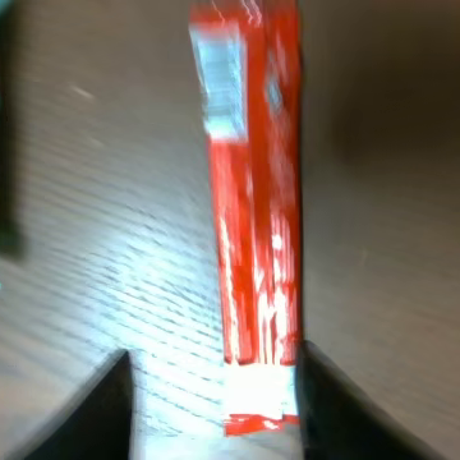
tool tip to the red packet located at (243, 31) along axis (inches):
2.8
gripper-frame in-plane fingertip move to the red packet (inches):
0.5 right, 2.9 up
